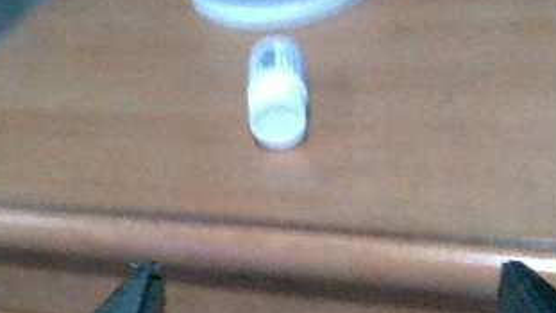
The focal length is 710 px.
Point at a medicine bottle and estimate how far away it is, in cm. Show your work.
Location: (278, 92)
Endpoints: (245, 93), (308, 93)
Size in pixels = 308 - 245 = 63 px
Physical size ≈ 2.8 cm
Distance = focal length · physical size / size in pixels = 710 · 2.8 / 63 = 31.6 cm
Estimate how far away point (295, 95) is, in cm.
32.2
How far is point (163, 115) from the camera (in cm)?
38.3
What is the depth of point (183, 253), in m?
0.30
